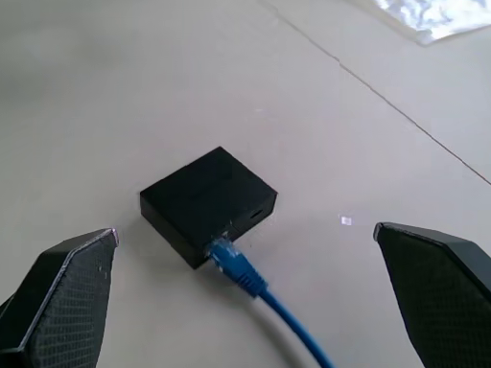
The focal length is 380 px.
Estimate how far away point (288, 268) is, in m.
0.191
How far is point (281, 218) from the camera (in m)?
0.213
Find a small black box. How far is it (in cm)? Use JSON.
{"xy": [213, 198], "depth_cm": 19.2}
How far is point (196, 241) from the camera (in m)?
0.176
